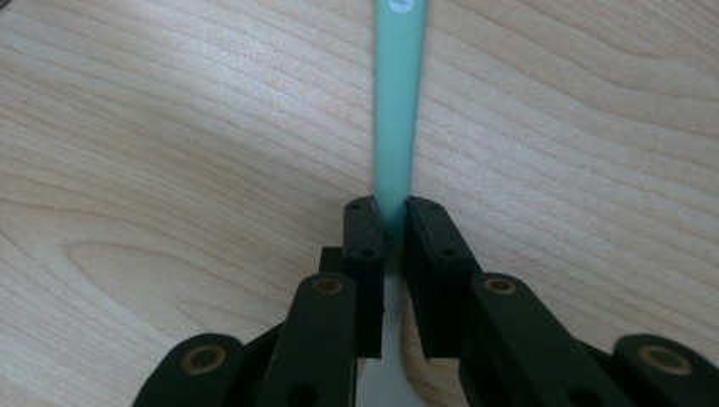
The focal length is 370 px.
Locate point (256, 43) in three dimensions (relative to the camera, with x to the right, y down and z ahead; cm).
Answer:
(-3.1, -4.9, 11.2)

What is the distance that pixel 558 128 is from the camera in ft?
0.368

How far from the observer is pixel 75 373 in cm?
11.6

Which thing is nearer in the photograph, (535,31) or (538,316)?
(538,316)

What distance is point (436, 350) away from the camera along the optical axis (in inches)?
3.11

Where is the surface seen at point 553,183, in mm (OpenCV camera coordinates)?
(60, -6, 113)

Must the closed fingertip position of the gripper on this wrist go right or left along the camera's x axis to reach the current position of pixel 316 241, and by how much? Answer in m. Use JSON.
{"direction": "left", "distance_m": 0.022}

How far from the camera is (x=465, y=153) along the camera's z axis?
113mm

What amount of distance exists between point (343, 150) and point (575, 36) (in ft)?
0.258

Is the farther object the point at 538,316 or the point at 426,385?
the point at 426,385

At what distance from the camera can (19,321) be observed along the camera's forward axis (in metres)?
0.116

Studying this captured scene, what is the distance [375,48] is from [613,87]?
7.8cm

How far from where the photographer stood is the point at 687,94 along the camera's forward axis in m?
0.111

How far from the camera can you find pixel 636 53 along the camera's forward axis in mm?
111

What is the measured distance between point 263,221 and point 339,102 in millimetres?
43

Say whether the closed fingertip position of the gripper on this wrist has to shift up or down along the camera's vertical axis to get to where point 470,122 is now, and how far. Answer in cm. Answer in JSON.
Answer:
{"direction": "up", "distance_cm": 3.1}

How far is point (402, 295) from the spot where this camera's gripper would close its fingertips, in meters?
0.024

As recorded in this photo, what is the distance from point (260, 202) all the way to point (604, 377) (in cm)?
9.4

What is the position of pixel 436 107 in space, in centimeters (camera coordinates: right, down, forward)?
(2.4, -2.9, 11.3)

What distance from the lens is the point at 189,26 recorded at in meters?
0.112

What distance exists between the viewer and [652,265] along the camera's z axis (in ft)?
0.372

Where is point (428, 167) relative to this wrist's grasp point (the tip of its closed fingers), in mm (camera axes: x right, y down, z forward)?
(12, -18, 0)

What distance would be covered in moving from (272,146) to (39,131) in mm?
73

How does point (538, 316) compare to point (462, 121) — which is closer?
point (538, 316)

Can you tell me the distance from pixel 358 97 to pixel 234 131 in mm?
39
